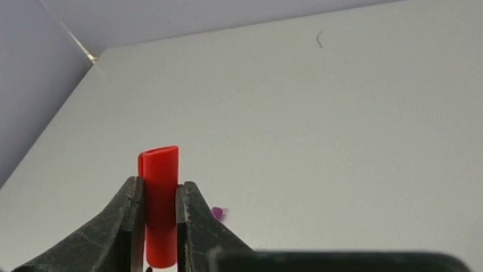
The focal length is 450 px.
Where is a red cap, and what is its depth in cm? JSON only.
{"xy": [156, 164], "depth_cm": 14.5}
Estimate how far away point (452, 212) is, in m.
0.355
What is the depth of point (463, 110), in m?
0.410
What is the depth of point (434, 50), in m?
0.473
